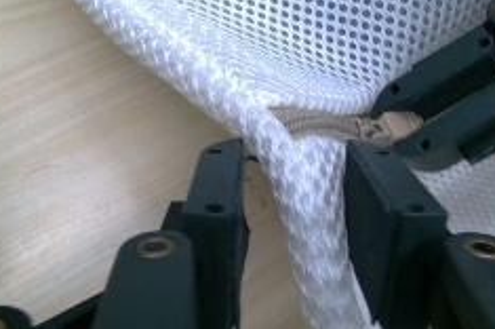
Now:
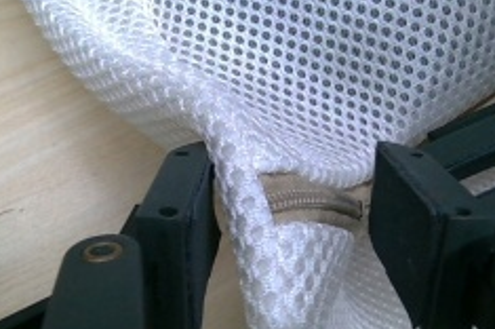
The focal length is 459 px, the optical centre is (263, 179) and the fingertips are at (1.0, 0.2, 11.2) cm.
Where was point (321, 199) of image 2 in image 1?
[322, 119]
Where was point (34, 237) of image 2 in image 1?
[68, 187]
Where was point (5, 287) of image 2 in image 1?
[45, 228]
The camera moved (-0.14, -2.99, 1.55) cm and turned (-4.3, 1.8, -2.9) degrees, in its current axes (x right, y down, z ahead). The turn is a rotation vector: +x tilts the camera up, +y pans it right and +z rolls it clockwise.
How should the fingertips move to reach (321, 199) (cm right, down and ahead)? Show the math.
Same point in image 1: (322, 119)
Lens distortion: small
Corrected for the turn = (322, 119) rotated by (4.3, -1.8, 2.9) degrees = (312, 87)
Disparity in y = 87 - 199 = -112 px
Pixels from centre = 87 - 179 = -92 px
Depth = (focal length * move down - pixels from centre * move ahead) / disparity = (459 * (-2.99) - (-92) * 1.55) / (-112) = (-1372.41 - (-142.6)) / (-112) = -1229.81 / (-112) = 11.0 cm
Right of the camera = (x - centre x) * depth / focal length = (321 - 263) * 11.0 / 459 = 1.4 cm
Down from the camera = (y - centre y) * depth / focal length = (199 - 179) * 11.0 / 459 = 0.5 cm
From the fingertips = (right, down, depth) - fingertips = (1.4, 0.5, 11.0) - (1.0, 0.2, 11.2) = (0.4, 0.3, -0.2) cm
Between the fingers? yes
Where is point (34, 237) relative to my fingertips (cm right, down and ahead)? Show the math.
Same point in image 1: (68, 187)
Lens distortion: small
Corrected for the turn = (68, 187) rotated by (4.3, -1.8, 2.9) degrees = (51, 142)
Disparity in y = 142 - 237 = -95 px
Pixels from centre = 142 - 179 = -37 px
Depth = (focal length * move down - pixels from centre * move ahead) / disparity = (459 * (-2.99) - (-37) * 1.55) / (-95) = (-1372.41 - (-57.35)) / (-95) = -1315.06 / (-95) = 13.8 cm
Right of the camera = (x - centre x) * depth / focal length = (34 - 263) * 13.8 / 459 = -6.9 cm
Down from the camera = (y - centre y) * depth / focal length = (237 - 179) * 13.8 / 459 = 1.7 cm
From the fingertips = (right, down, depth) - fingertips = (-6.9, 1.7, 13.8) - (1.0, 0.2, 11.2) = (-7.9, 1.5, 2.6) cm
Between the fingers? no
